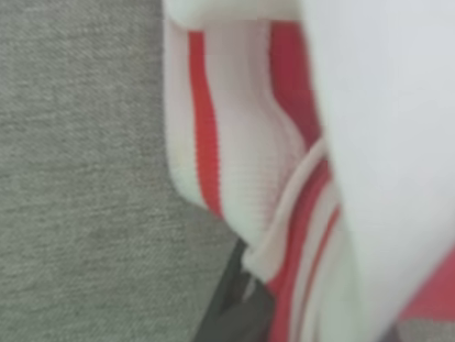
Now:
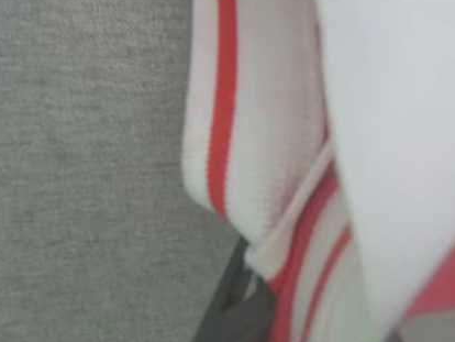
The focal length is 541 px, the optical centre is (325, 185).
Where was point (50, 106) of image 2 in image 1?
out of view
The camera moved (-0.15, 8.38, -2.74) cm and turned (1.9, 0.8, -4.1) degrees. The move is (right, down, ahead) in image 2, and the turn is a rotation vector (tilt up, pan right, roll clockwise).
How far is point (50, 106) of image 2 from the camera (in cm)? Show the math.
In image 1: out of view, so can't triangulate
Estimated depth ≈ 14.6 cm
